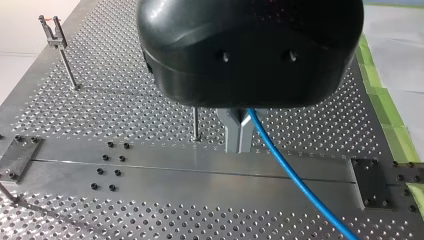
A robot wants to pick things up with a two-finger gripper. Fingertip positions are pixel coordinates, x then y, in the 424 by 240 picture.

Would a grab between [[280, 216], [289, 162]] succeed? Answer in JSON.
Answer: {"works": true}

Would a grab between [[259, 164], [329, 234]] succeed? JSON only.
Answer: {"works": true}

